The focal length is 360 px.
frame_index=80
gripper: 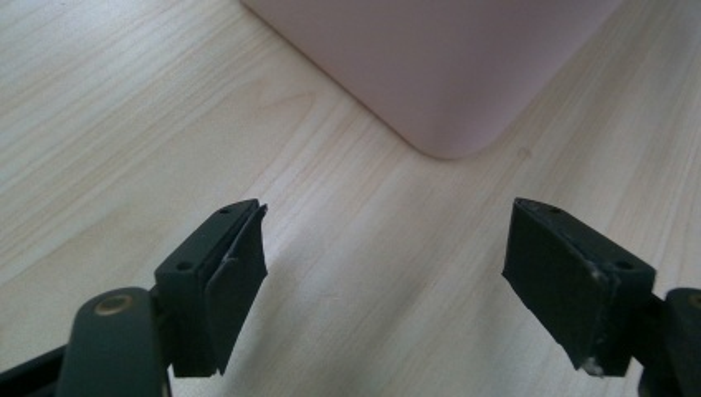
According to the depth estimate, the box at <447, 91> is 112 mm from the camera.
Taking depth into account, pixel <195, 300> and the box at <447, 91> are 91 mm apart.
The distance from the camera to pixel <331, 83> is 156 mm.
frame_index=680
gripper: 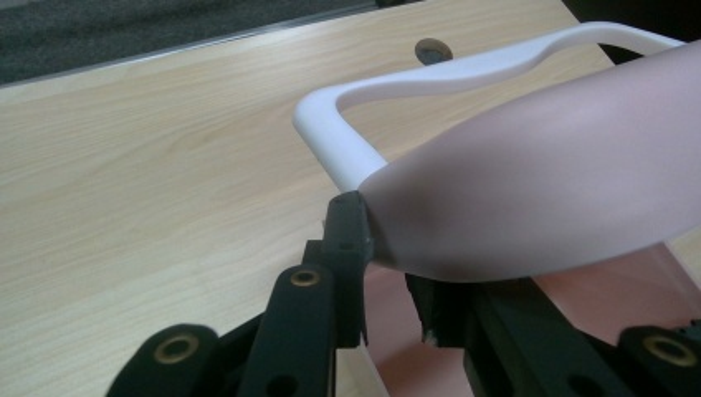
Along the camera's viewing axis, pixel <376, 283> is 324 mm out.
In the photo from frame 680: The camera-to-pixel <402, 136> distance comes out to 388 mm.
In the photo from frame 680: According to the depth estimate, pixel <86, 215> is 306 mm from the camera.
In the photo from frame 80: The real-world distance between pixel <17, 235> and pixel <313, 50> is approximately 127 mm.
